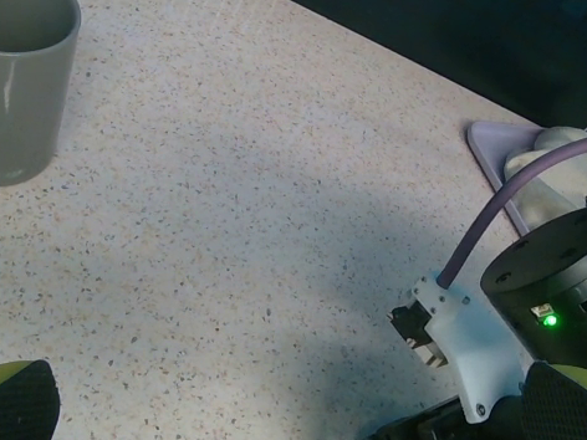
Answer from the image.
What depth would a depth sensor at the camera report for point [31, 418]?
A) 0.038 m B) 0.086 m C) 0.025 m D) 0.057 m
B) 0.086 m
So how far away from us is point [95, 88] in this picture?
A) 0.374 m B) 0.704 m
A) 0.374 m
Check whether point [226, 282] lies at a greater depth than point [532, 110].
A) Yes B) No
B) No
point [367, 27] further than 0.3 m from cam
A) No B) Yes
B) Yes
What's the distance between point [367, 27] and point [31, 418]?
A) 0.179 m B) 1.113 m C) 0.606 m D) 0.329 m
C) 0.606 m
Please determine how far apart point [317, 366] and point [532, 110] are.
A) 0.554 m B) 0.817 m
A) 0.554 m
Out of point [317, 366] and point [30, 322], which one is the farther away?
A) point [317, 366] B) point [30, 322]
A) point [317, 366]
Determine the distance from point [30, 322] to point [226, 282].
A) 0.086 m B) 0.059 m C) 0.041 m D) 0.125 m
D) 0.125 m
